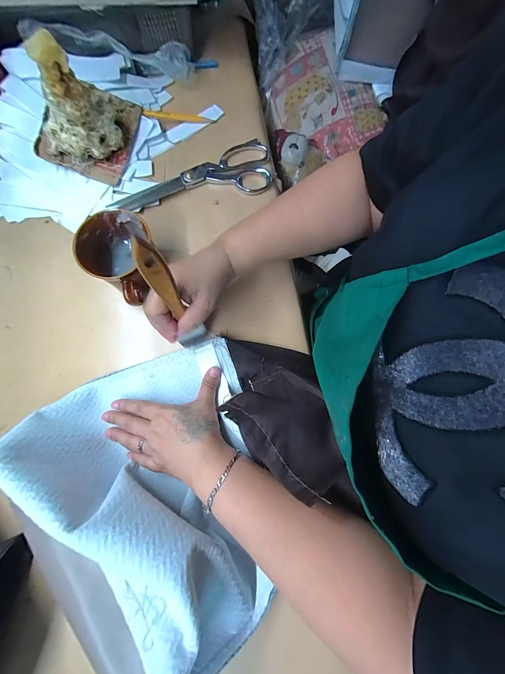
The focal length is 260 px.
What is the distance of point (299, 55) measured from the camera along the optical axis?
44.3 cm

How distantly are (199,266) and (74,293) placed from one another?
206mm

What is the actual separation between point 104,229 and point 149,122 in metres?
0.200

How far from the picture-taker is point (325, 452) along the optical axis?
0.685ft

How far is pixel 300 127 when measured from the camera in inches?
17.32

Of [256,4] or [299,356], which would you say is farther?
[256,4]

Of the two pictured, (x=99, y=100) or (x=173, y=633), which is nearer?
(x=173, y=633)

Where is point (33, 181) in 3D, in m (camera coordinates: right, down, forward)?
(-0.310, -0.219, 0.361)

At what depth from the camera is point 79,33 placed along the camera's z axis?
35.5 cm

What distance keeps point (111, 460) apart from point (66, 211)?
349 mm

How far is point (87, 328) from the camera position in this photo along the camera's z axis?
13.40 inches

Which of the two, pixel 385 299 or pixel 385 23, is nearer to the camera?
pixel 385 299

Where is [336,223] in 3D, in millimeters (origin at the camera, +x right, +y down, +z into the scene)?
(89, -119, 269)

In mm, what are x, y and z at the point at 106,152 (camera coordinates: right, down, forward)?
(-205, -259, 360)

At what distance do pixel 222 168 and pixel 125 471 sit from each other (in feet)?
1.354

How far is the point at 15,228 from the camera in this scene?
1.208 feet

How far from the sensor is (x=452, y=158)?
14.9cm

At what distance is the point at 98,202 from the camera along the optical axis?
0.375 metres

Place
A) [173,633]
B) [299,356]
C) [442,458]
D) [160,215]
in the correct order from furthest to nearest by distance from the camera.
[160,215] → [299,356] → [173,633] → [442,458]

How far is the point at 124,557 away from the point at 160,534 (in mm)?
29

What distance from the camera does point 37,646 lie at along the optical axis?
273 millimetres

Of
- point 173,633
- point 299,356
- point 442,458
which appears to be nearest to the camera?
point 442,458

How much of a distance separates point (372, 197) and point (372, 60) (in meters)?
0.327
